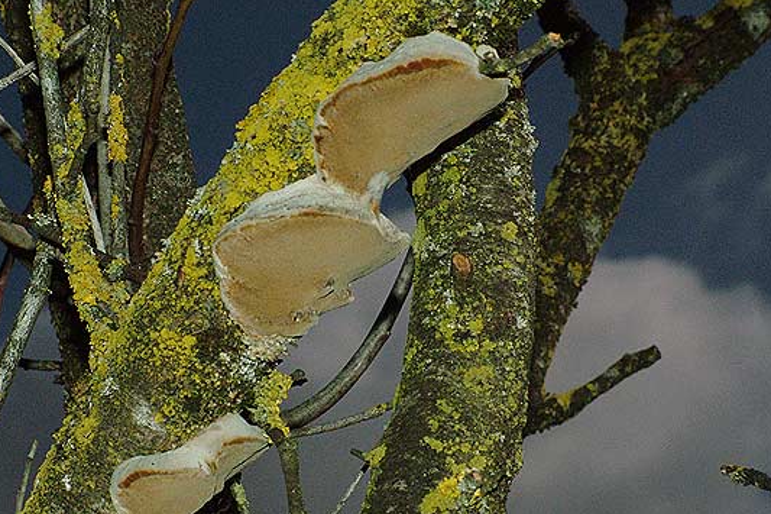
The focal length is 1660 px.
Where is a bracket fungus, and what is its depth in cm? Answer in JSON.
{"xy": [349, 186], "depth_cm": 54.3}
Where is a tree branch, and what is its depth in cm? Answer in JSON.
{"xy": [359, 355], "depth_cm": 66.6}
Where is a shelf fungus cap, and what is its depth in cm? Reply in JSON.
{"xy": [401, 112], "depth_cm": 53.6}
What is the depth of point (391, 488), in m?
0.581
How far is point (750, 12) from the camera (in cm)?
104.5
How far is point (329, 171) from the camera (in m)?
0.544
